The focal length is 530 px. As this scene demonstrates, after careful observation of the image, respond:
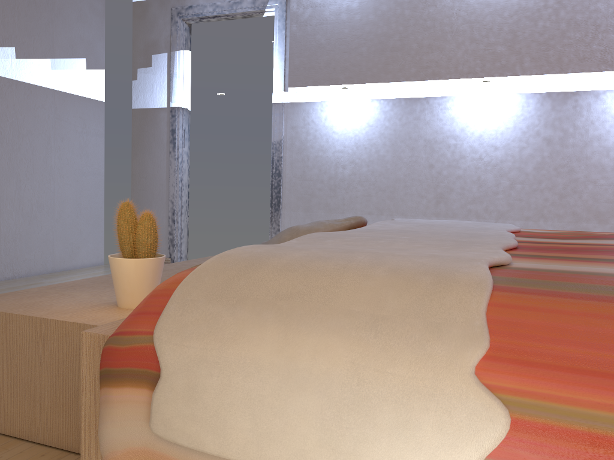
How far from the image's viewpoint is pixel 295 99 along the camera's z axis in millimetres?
4016

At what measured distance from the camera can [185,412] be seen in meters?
0.77

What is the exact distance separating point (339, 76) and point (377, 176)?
2.44ft

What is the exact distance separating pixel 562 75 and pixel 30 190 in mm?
3512

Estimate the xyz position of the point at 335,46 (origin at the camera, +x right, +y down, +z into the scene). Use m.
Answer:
(0.20, -1.26, 3.66)

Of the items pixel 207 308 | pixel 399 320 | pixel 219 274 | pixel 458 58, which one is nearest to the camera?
pixel 399 320

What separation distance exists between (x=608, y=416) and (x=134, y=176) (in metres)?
4.44

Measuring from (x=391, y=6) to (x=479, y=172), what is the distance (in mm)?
1245

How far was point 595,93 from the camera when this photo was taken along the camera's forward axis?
10.8ft

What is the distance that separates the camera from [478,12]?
3.31 m

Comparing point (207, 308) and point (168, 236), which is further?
point (168, 236)

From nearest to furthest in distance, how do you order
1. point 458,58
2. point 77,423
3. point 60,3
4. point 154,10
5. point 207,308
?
point 207,308 → point 77,423 → point 458,58 → point 60,3 → point 154,10

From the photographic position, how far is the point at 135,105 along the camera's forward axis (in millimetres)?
4547

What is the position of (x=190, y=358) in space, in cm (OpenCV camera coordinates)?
(-17, 19, 77)

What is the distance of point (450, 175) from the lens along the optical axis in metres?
3.64

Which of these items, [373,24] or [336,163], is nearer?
[373,24]

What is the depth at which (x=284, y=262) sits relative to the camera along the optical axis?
87 cm

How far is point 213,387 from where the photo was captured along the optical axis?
29.5 inches

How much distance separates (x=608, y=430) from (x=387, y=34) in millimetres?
3309

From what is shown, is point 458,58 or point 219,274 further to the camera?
point 458,58

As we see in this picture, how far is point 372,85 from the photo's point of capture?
3.64m

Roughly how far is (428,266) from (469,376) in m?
0.21

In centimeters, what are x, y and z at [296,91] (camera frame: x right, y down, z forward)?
(-8, -102, 394)
